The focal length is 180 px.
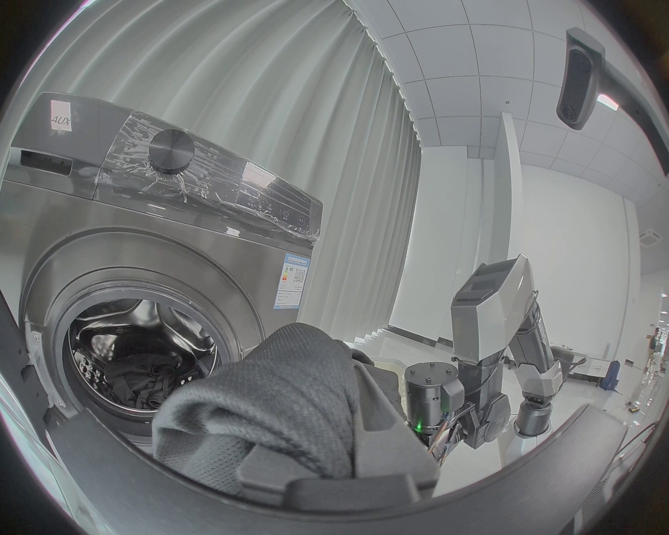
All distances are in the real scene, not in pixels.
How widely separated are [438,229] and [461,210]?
0.427 metres

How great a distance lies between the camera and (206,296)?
23.8cm

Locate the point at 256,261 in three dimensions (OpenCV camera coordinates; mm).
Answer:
(-128, -10, 286)

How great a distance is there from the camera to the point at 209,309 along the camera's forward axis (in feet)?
0.802

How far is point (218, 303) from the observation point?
254 mm

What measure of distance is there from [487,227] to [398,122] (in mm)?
1739

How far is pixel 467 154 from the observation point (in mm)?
2028

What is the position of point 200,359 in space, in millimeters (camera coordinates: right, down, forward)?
(-419, 292, 450)

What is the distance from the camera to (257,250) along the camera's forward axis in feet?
0.930

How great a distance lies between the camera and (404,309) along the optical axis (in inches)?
91.47

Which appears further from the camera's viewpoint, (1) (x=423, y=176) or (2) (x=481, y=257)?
(1) (x=423, y=176)

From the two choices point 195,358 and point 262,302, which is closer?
point 262,302

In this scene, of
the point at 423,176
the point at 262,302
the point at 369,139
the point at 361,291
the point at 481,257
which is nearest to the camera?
the point at 262,302

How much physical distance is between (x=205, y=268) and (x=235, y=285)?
0.056 m

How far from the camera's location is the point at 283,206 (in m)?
0.303

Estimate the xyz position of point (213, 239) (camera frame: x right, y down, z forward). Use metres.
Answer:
(-0.169, -0.039, 0.226)

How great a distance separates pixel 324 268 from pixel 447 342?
2084 millimetres

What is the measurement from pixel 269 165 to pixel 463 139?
9.423ft

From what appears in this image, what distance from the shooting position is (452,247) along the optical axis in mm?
2076

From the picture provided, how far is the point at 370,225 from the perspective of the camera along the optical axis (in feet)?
4.641

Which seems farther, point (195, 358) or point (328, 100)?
point (328, 100)

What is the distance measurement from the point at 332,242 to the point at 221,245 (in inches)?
34.91

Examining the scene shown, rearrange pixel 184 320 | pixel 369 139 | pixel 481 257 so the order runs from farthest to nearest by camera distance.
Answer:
pixel 481 257
pixel 369 139
pixel 184 320
